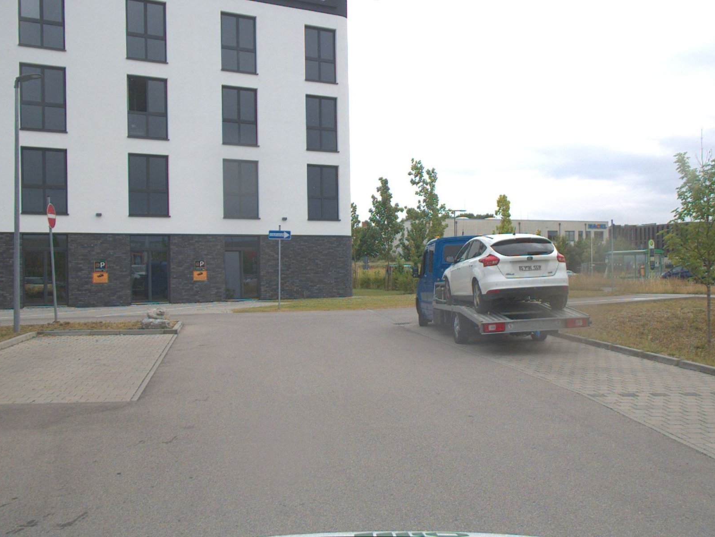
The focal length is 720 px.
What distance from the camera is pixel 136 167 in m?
31.2

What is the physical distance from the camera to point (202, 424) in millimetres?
7185

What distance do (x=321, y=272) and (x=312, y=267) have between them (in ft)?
1.85

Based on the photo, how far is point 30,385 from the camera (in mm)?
9724

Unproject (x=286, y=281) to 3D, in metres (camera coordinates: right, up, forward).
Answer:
(-3.33, -0.57, 33.92)

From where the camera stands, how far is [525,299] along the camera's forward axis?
1349 cm

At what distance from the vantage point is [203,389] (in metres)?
9.54

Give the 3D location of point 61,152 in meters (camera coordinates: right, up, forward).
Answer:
(-12.03, 4.48, 29.61)

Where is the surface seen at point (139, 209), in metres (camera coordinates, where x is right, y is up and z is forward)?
(-9.36, 2.41, 31.17)

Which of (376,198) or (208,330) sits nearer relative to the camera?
(208,330)

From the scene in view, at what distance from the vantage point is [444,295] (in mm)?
17319

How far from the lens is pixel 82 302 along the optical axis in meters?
29.8

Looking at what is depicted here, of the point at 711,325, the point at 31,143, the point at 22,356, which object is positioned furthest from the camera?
the point at 31,143

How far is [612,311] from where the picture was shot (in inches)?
844

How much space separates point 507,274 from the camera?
43.9ft

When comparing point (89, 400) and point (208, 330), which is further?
point (208, 330)

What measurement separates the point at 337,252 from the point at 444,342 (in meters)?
19.8

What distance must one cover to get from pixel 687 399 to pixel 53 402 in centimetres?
754

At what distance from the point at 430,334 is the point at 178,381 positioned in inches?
329

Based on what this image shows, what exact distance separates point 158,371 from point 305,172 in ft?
78.9

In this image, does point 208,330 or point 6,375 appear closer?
point 6,375

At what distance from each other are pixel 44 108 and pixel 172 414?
83.0ft

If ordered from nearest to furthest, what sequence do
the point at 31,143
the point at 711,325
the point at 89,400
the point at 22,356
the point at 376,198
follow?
the point at 89,400 < the point at 22,356 < the point at 711,325 < the point at 31,143 < the point at 376,198
